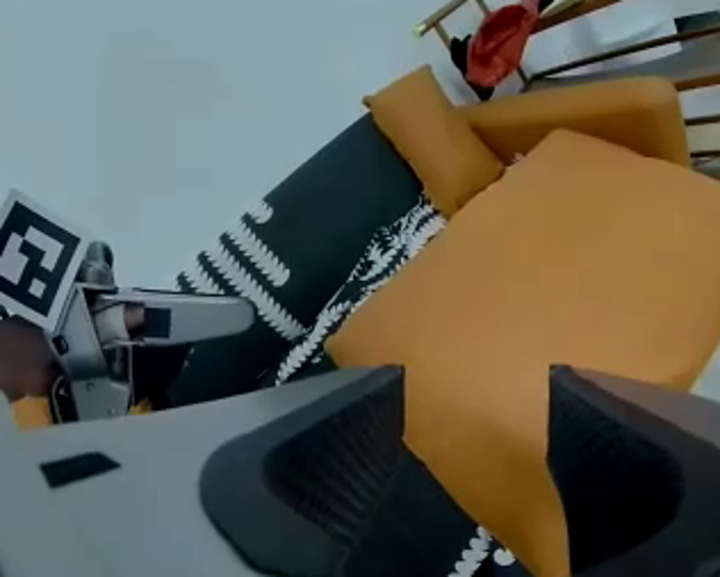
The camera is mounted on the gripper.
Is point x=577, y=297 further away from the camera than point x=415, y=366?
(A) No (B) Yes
(A)
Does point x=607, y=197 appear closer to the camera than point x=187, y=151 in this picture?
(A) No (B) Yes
(B)
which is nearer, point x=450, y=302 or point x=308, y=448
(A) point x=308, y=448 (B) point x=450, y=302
(A)
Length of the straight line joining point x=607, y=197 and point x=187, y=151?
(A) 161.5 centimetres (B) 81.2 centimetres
(B)
